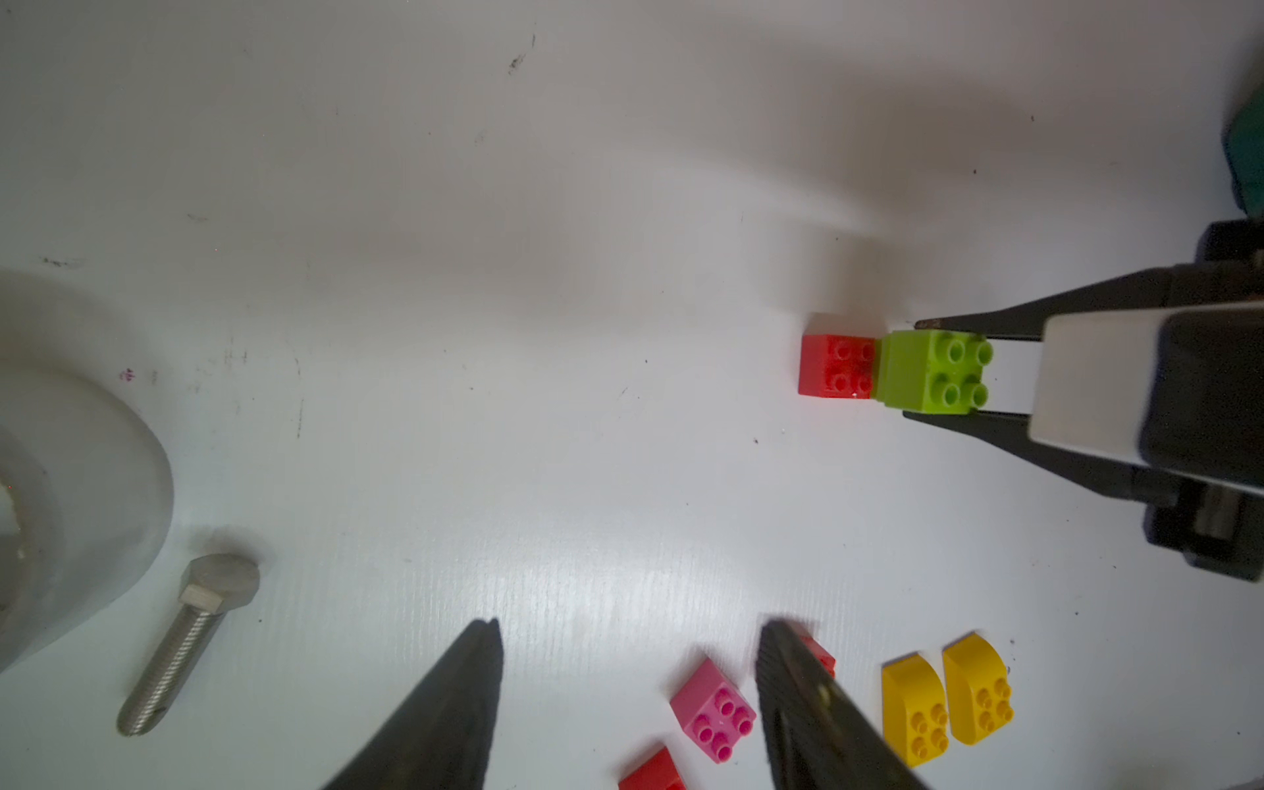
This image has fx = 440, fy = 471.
Prompt: If a scanner read the photo column by column starting from the left, which would it reach first: the small red plastic brick at (836, 360) or the bolt at (221, 577)?
(A) the bolt
(B) the small red plastic brick
Response: (A) the bolt

Prompt: Would a gripper starting at the left edge of the image have less or more risk of hitting the green brick at (932, 363) than one at the right edge?
(A) less
(B) more
Response: (A) less

Prompt: Which would a tape measure from the camera show a bigger reading for, the bolt at (221, 577) or the yellow brick at (981, 711)?
(A) the bolt
(B) the yellow brick
Response: (B) the yellow brick

Prompt: In the horizontal range covered by the green brick at (932, 363) and the bolt at (221, 577), is the bolt at (221, 577) at the right or left end?
(A) left
(B) right
Response: (A) left

Prompt: If the yellow brick at (981, 711) were slid sideways to the farther side edge of the photo, which edge would it reach, right or left?
(A) right
(B) left
Response: (B) left

Prompt: Plotting raw top-origin pixel (x, y) centers on a standard y-up chart, which point sits nearer the chart's bottom, the small red plastic brick at (836, 360) or the yellow brick at (981, 711)?
(A) the yellow brick
(B) the small red plastic brick
Response: (B) the small red plastic brick

